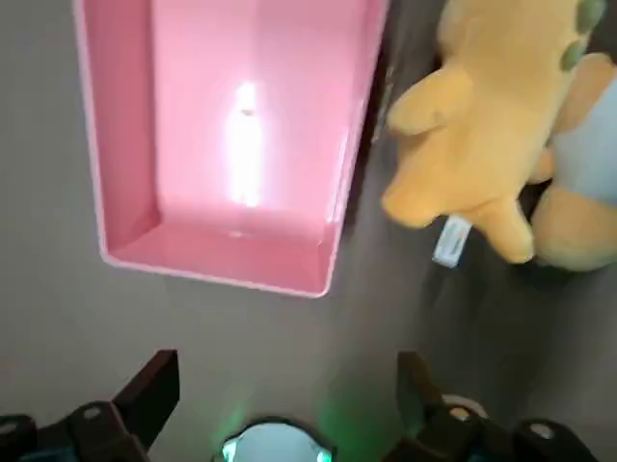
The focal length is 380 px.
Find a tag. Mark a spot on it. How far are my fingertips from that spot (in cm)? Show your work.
Where the fingertips would meet: pixel (290, 357), depth ≈ 15.6 cm
Tag: pixel (450, 244), depth ≈ 34.1 cm
Forward = object depth − fingertip depth = 34.1 − 15.6 = 18.5 cm
Right of the fingertips ≈ 13.7 cm
Down from the fingertips ≈ -4.3 cm
Distance = √(forward² + right² + down²) = √(18.5² + 13.7² + (-4.3)²) = 23.4 cm
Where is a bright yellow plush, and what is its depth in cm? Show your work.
Position in the image: (472, 125)
Opposite edges: (411, 89), (550, 129)
Size in the image = √((550 − 411)² + (129 − 89)²) = 145 px
Real size ≈ 12.4 cm
Depth = focal length × real size / size in the image = 380 × 12.4 / 145 = 32.5 cm
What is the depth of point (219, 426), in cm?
64.4
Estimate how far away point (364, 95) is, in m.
0.329
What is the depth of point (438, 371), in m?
0.559
